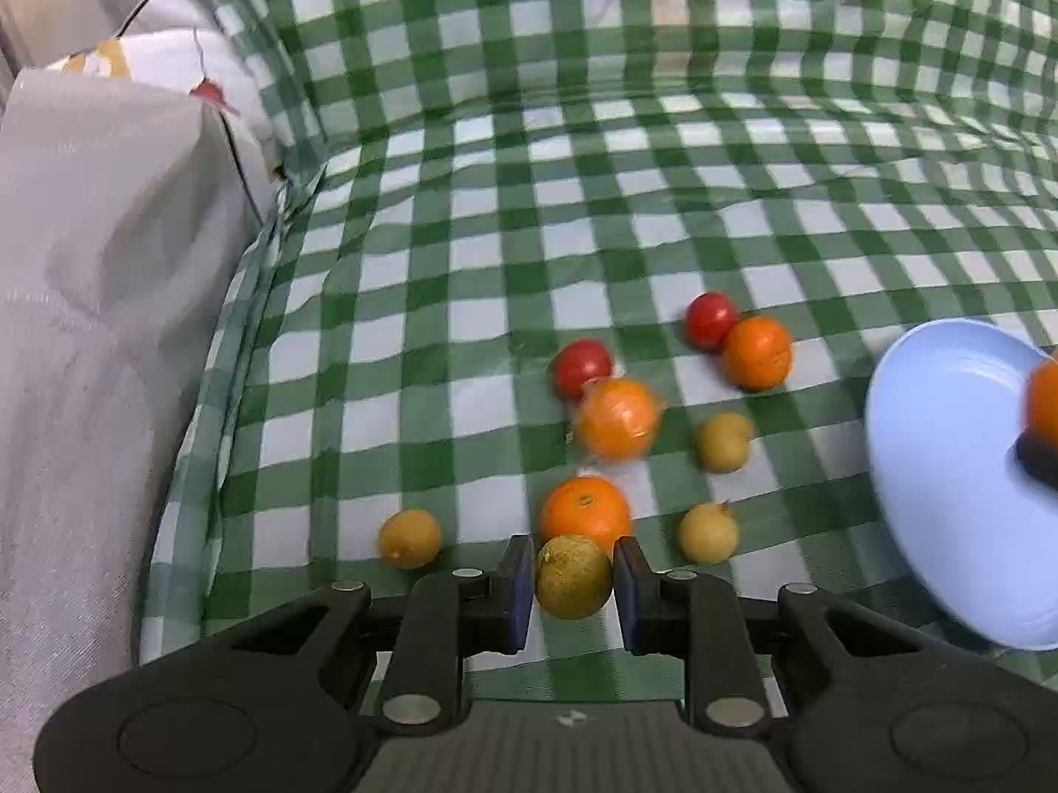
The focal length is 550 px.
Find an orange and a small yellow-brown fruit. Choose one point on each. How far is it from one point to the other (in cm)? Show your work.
Orange: pixel (585, 505), depth ≈ 22.4 cm
Small yellow-brown fruit: pixel (408, 538), depth ≈ 22.5 cm
Gap across the image ≈ 7.8 cm
Depth gap = 22.5 - 22.4 = 0.1 cm
Distance = sqrt(gap across the image^2 + depth gap^2) = sqrt(7.8^2 + 0.1^2) = 7.8 cm
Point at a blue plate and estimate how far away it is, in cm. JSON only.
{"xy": [1004, 551], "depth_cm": 22.0}
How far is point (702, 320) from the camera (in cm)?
29.3
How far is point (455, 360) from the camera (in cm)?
29.8
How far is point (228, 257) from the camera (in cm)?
31.5
